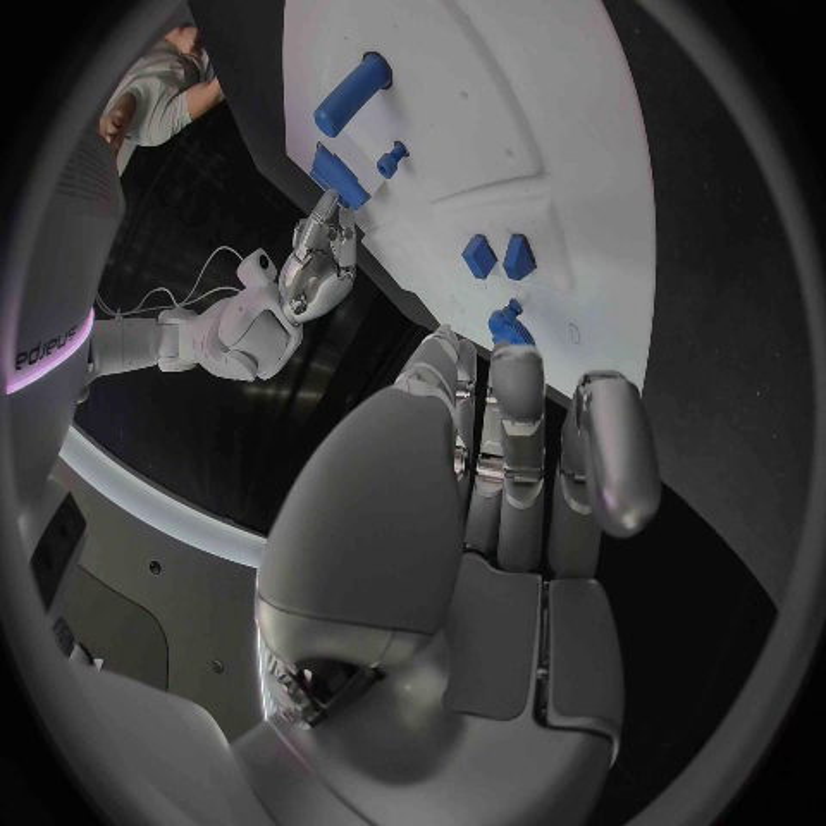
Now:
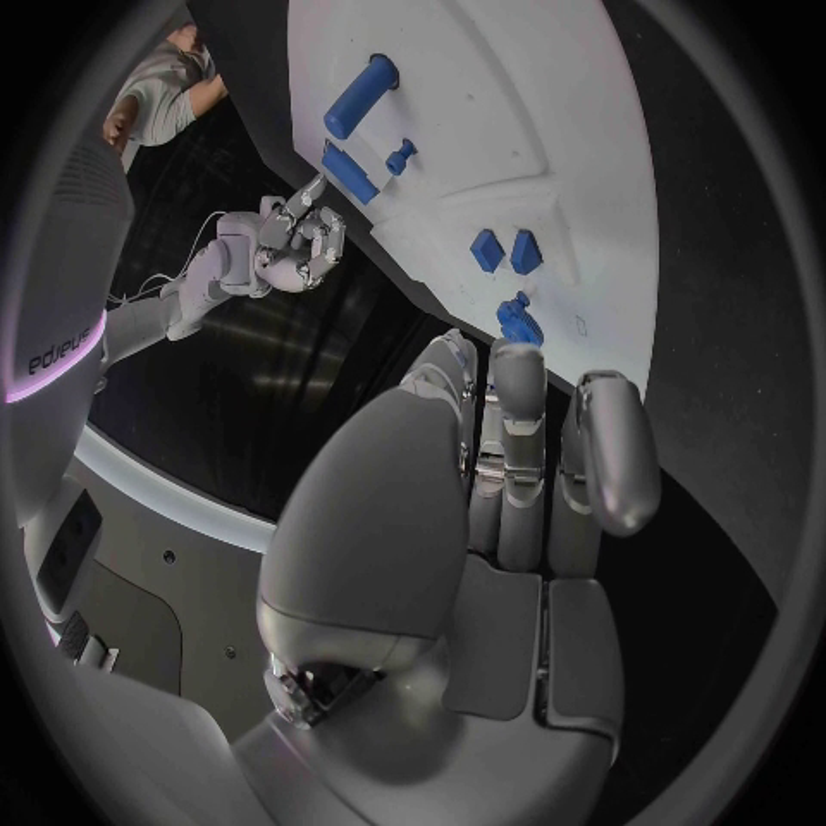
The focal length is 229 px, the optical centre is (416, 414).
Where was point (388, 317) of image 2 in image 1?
[378, 328]
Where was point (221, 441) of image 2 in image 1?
[209, 450]
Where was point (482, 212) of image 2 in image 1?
[475, 216]
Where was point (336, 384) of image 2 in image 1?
[326, 395]
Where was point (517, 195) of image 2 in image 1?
[510, 198]
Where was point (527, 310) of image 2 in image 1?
[519, 319]
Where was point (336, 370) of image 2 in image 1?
[326, 381]
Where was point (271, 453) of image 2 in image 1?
[259, 464]
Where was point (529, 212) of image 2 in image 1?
[523, 215]
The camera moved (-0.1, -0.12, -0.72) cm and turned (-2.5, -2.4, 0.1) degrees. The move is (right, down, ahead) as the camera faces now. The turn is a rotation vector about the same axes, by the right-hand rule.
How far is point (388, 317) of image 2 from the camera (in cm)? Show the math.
Same point in image 1: (378, 328)
Lens distortion: too large to triangulate
Depth ≈ 93.5 cm
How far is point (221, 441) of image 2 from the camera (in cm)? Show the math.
Same point in image 1: (209, 450)
Lens distortion: too large to triangulate
Depth ≈ 91.4 cm
